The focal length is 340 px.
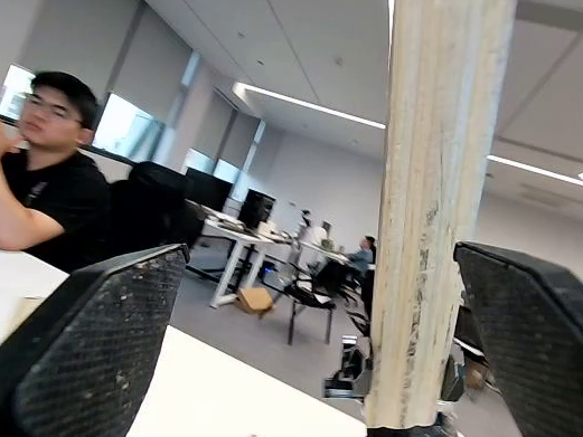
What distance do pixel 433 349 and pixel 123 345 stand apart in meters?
0.171

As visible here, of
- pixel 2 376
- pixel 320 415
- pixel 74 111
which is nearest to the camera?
pixel 2 376

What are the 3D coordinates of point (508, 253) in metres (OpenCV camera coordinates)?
(0.050, 0.008, 0.075)

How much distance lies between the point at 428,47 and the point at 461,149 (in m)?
0.044

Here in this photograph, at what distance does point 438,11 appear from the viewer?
0.123 meters

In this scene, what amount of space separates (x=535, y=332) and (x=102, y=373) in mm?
79

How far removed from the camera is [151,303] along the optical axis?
0.079 m

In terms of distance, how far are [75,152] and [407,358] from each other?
114.8cm

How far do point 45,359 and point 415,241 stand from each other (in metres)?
0.152

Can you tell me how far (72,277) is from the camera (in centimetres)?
6.8

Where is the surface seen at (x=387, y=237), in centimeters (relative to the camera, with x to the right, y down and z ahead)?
(5.0, 1.0, 17.3)

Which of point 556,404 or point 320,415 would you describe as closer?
point 556,404

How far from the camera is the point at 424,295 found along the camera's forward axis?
0.175 meters

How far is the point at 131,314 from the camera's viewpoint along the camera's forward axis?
72 mm

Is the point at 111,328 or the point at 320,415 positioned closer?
the point at 111,328

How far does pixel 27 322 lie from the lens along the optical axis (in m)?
0.058

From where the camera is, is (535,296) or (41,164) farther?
(41,164)

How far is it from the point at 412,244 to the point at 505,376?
10.2 cm

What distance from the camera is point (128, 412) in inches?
2.79

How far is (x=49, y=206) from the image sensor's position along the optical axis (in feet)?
3.174

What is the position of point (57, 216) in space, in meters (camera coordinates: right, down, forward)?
(-0.637, -0.005, 0.971)

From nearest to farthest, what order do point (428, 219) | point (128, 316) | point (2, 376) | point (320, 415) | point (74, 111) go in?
1. point (2, 376)
2. point (128, 316)
3. point (428, 219)
4. point (320, 415)
5. point (74, 111)

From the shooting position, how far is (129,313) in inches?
2.78
